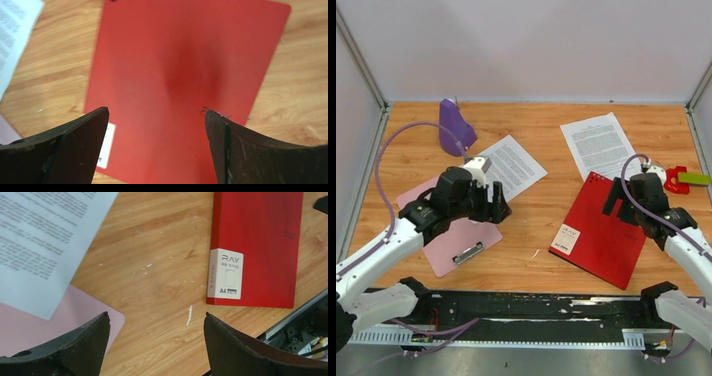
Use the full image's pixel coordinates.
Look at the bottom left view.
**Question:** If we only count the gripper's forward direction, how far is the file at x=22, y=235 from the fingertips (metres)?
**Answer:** ~0.116 m

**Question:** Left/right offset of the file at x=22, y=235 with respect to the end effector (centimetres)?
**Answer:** left by 15.8 cm

